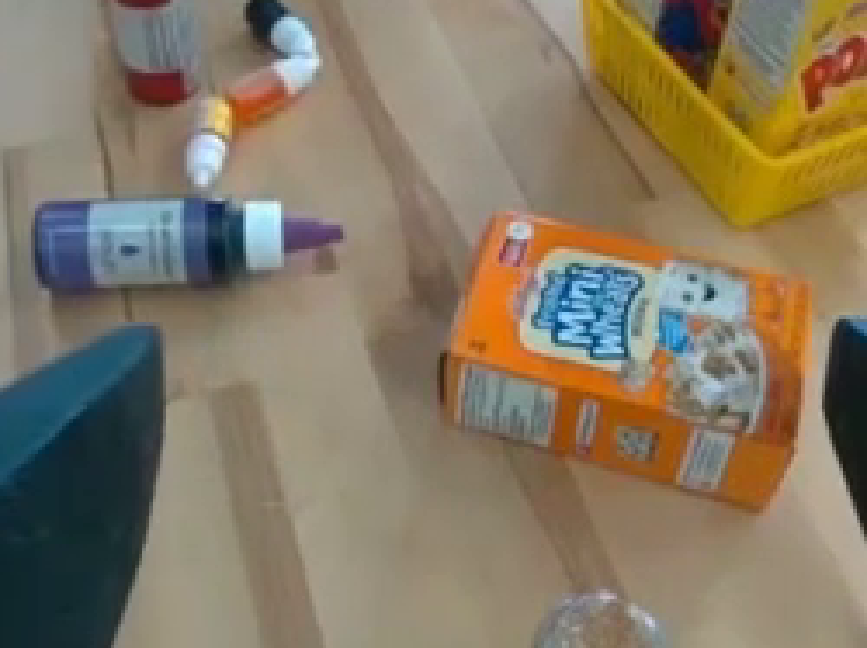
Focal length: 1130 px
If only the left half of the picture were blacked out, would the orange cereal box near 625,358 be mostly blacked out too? No.
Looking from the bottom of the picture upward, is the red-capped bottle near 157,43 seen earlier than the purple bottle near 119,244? No.
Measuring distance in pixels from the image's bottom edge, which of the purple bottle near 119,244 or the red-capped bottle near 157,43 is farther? The red-capped bottle.
